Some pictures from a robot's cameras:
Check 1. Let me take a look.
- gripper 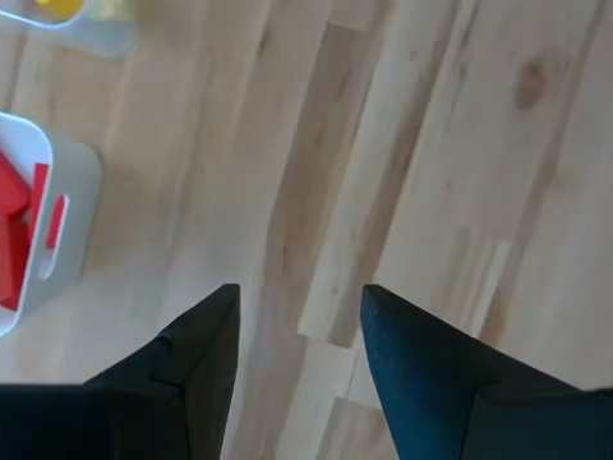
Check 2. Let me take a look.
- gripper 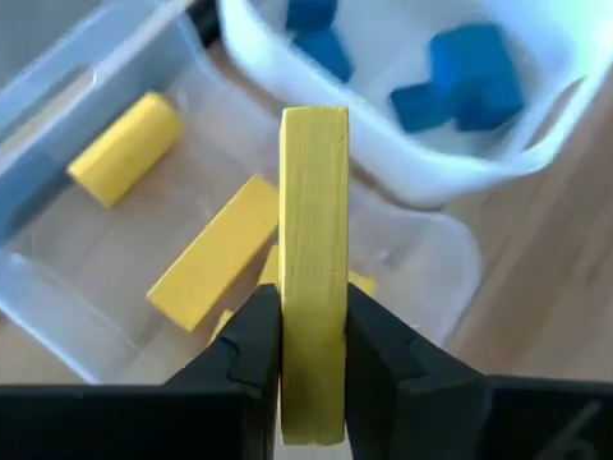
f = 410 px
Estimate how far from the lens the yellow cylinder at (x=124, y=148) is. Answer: 208 millimetres.
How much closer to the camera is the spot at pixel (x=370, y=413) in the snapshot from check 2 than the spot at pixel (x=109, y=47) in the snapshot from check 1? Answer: 216 millimetres.
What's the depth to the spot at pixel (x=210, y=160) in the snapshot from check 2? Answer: 245 millimetres.
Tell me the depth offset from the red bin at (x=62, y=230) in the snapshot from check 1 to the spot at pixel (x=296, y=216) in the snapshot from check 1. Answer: 50 millimetres.
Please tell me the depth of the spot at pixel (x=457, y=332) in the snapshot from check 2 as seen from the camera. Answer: 251 millimetres.
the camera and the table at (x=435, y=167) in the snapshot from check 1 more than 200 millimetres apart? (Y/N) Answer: Y.
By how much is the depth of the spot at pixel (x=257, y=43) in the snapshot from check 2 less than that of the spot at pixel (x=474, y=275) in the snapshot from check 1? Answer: 107 millimetres.
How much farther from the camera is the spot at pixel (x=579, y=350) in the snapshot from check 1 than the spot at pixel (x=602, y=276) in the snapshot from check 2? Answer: 47 millimetres.
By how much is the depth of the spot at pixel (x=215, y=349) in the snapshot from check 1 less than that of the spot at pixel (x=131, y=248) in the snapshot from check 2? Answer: 152 millimetres.
